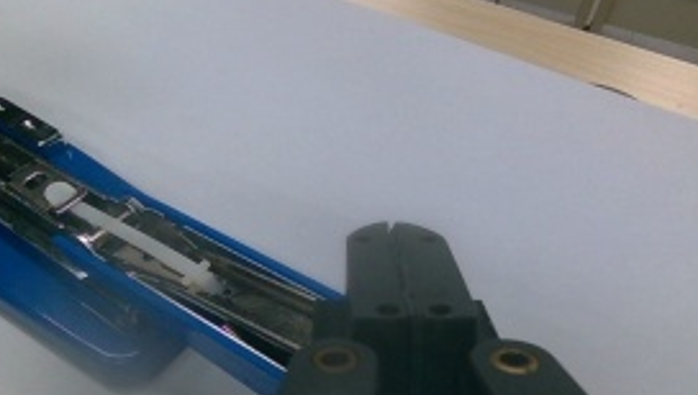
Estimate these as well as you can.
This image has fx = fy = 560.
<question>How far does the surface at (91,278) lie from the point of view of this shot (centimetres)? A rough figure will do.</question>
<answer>14 centimetres</answer>
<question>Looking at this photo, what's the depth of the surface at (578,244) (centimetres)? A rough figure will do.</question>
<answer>19 centimetres</answer>
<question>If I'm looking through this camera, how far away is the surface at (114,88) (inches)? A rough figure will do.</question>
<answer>9 inches</answer>
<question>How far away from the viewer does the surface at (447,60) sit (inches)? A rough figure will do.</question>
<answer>11 inches</answer>
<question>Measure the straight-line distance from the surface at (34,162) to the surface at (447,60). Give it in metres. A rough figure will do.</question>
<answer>0.19 metres</answer>
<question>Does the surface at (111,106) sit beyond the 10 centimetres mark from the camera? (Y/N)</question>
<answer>Y</answer>
